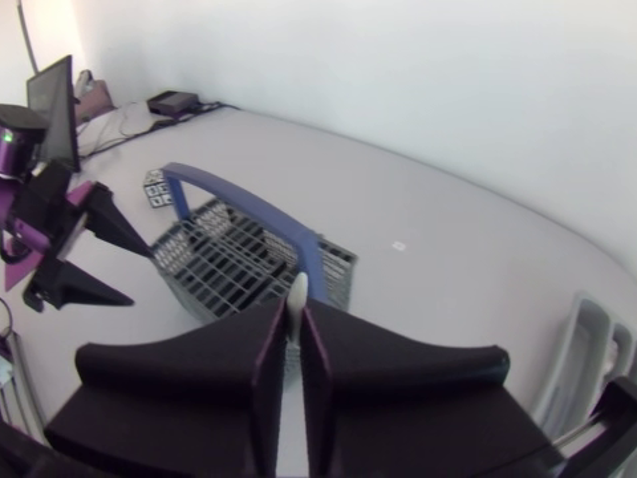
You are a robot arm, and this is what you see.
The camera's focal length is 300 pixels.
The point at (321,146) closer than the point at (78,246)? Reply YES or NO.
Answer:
NO.
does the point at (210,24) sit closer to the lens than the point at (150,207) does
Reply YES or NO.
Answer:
NO.
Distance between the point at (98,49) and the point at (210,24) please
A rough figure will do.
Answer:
1.48 m.
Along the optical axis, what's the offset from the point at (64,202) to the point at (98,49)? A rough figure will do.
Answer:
1.18 m.
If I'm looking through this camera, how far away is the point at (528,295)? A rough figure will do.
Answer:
0.40 m.
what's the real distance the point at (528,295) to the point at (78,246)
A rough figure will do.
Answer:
0.87 m.
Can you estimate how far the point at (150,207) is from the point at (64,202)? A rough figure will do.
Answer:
0.40 m.
